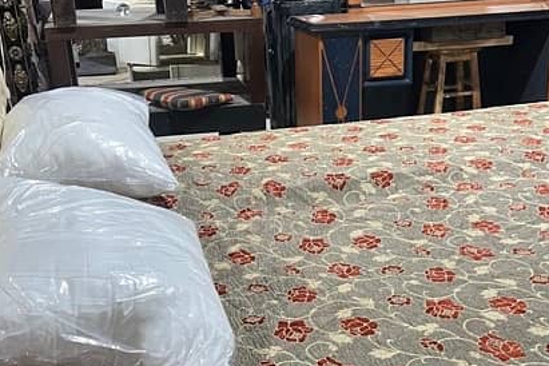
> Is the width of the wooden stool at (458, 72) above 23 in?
no
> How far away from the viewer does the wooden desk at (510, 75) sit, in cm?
490.7 cm from the camera.
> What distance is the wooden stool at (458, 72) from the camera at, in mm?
About 4712 mm from the camera.
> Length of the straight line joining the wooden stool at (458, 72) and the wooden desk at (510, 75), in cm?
Somewhere around 31.5 cm.
